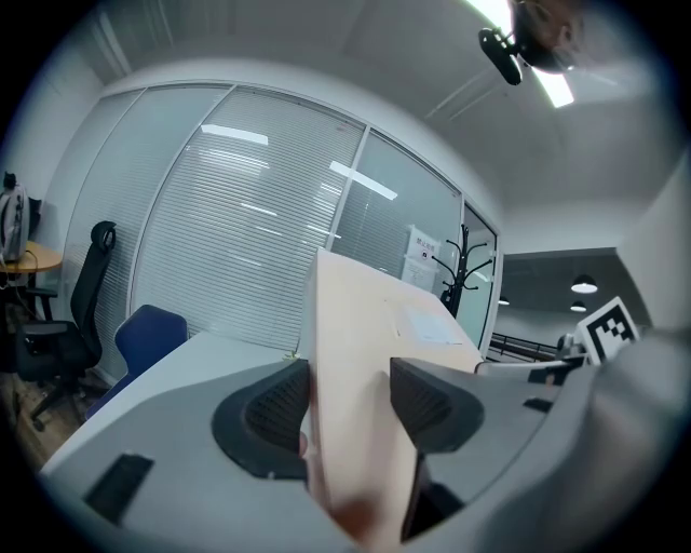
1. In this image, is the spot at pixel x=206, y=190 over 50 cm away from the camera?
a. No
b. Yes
b.
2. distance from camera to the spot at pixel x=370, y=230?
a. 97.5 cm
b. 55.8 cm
a.
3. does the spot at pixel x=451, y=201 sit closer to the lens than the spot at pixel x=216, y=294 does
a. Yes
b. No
b.
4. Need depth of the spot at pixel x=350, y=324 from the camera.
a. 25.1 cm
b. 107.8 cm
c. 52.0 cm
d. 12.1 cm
d.
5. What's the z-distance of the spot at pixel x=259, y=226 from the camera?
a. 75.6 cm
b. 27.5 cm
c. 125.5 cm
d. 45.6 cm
a.
